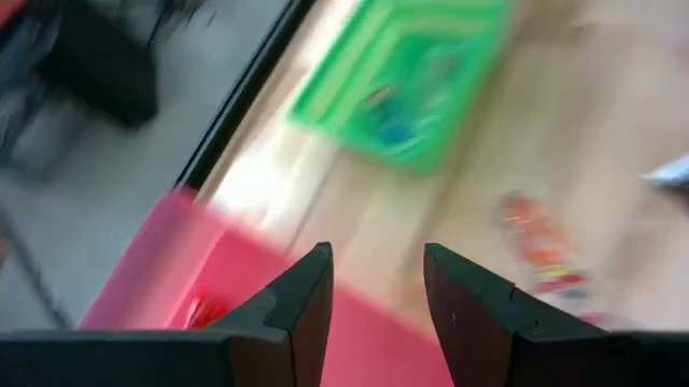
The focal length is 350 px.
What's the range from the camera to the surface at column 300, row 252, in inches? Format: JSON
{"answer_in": 11.0}
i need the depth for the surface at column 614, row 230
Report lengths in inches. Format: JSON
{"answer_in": 7.7}
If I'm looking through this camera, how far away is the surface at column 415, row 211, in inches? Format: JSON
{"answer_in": 9.9}
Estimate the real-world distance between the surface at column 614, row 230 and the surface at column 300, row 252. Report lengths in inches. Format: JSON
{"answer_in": 8.2}
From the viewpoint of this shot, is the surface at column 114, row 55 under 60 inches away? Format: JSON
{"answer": false}
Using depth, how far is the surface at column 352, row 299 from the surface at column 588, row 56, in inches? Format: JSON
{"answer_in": 9.4}
